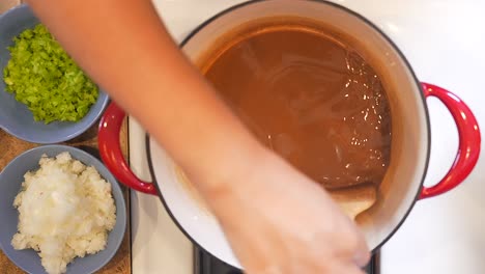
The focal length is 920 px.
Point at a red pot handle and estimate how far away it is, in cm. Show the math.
Position in the image: (464, 141)
Opposite edges: (456, 96), (456, 186)
Size in the image = 186 − 96 = 90 px
Physical size ≈ 8.9 cm
Depth = focal length × physical size ÷ size in the image = 920 × 8.9 ÷ 90 = 91.0 cm
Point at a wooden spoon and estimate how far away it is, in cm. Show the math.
Position in the image: (354, 198)
Opposite edges: (336, 201), (376, 195)
Size in the image = √((376 − 336)² + (201 − 195)²) = 40 px
Physical size ≈ 4.4 cm
Depth = focal length × physical size ÷ size in the image = 920 × 4.4 ÷ 40 = 101.2 cm
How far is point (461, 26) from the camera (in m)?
0.99
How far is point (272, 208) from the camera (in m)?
0.71
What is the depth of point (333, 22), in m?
0.97
